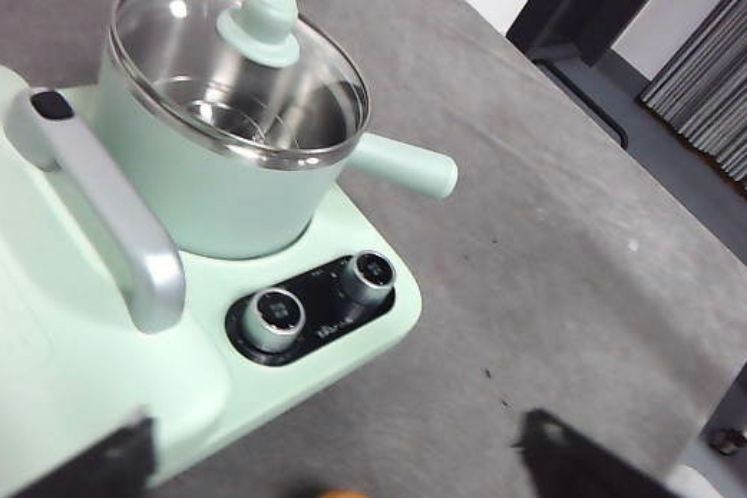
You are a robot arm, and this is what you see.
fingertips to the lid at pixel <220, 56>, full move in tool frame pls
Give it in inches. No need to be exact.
left by 3 / up by 2 / forward by 11
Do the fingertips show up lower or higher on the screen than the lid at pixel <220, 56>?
lower
